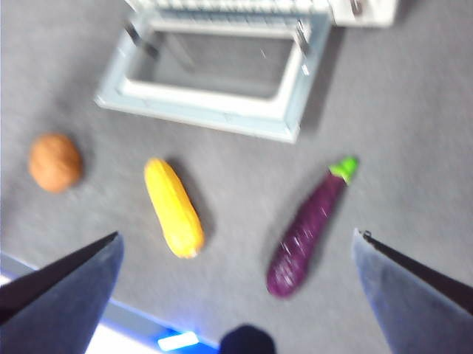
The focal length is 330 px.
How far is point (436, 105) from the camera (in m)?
0.363
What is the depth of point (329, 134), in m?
0.395
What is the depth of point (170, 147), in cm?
46.1
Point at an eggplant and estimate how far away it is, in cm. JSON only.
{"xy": [309, 228], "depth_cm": 34.9}
